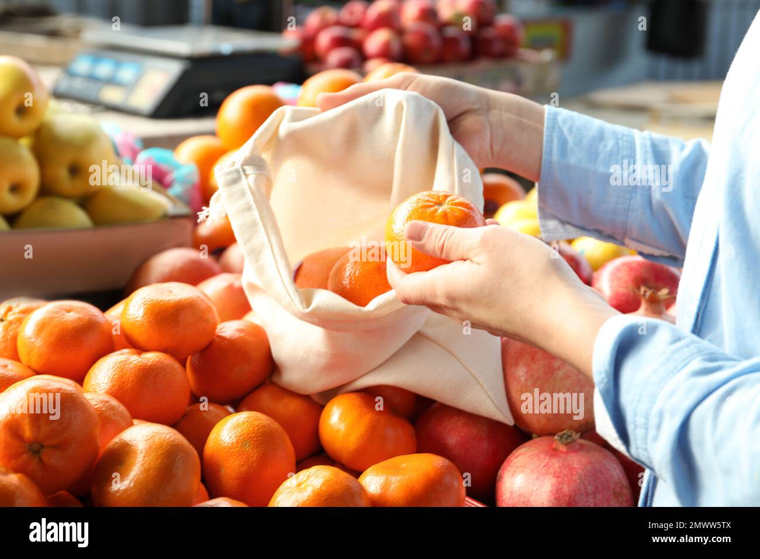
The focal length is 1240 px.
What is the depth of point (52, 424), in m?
0.761
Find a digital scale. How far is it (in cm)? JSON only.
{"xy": [174, 68], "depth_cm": 161.0}
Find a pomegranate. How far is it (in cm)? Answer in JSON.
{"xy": [562, 475], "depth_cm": 83.5}
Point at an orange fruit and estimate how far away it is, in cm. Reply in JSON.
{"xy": [147, 469], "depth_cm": 76.6}
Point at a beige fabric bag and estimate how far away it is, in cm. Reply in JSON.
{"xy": [342, 209], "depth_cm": 96.3}
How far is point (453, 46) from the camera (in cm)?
191.8
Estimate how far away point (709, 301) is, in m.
0.765
